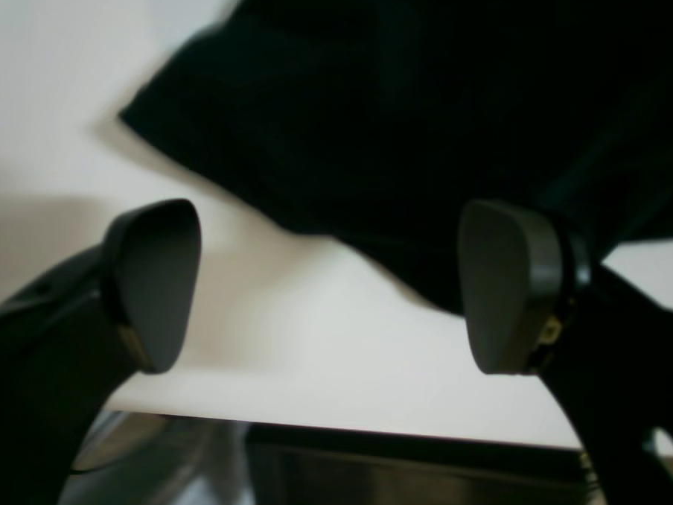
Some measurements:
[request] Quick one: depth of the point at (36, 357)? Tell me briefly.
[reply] In camera coordinates, the point at (36, 357) has a depth of 2.5 inches.
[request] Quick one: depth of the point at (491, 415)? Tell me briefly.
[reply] In camera coordinates, the point at (491, 415) has a depth of 7.1 inches.
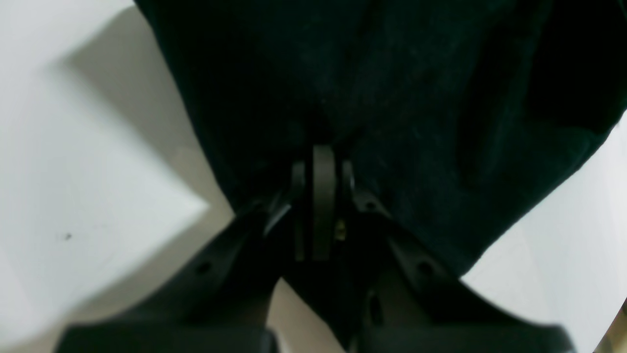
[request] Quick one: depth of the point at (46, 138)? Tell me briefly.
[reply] In camera coordinates, the point at (46, 138) has a depth of 3.5 inches.
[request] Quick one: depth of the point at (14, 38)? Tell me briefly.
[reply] In camera coordinates, the point at (14, 38) has a depth of 3.4 inches.
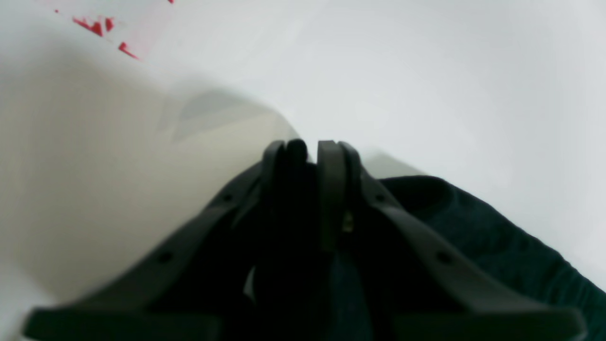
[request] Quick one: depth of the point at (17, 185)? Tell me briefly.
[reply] In camera coordinates, the point at (17, 185) has a depth of 3.5 inches.
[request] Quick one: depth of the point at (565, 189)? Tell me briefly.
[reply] In camera coordinates, the point at (565, 189) has a depth of 6.8 inches.
